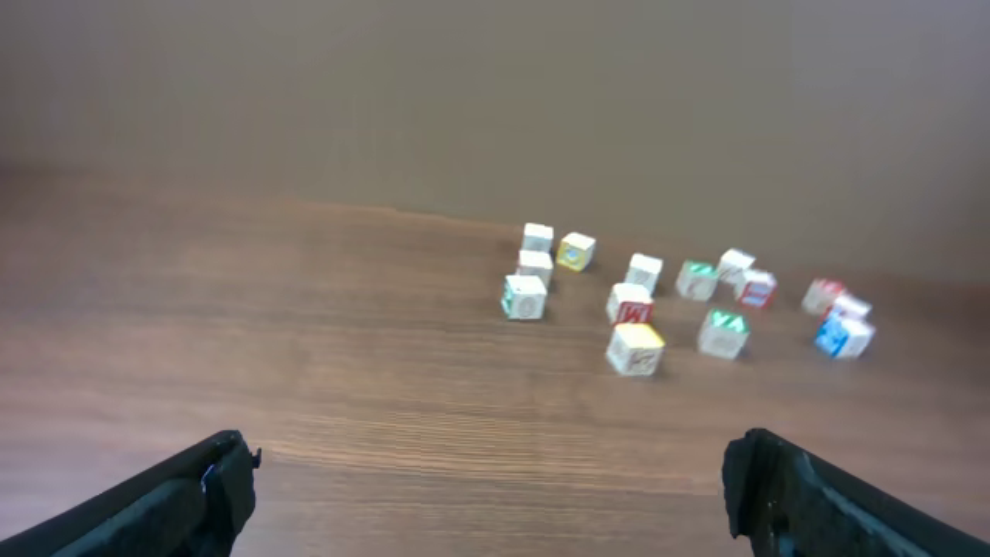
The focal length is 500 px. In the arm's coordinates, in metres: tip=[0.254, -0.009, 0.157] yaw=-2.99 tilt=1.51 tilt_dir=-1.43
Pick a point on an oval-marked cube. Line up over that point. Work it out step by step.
Oval-marked cube: pixel (723, 334)
Going straight down, the gripper lands: below the image
Gap right in the image ~ 0.229 m
Gap up in the image ~ 0.294 m
Image right, in the arm's axes = (cos(yaw), sin(yaw)) = (cos(-2.99), sin(-2.99)) = (-0.989, -0.151)
Image up, in the arm's axes = (-sin(yaw), cos(yaw)) = (0.151, -0.989)
Move = gap right * image right + gap up * image up = 0.229 * (-0.989, -0.151) + 0.294 * (0.151, -0.989) = (-0.182, -0.325) m
New position = tip + move = (0.254, -0.009) + (-0.182, -0.325) = (0.072, -0.334) m
Length of the move = sqrt((-0.182)**2 + (-0.325)**2) = 0.372 m
Lined up before moving (within 0.02 m)? 0.372 >= 0.02, so no
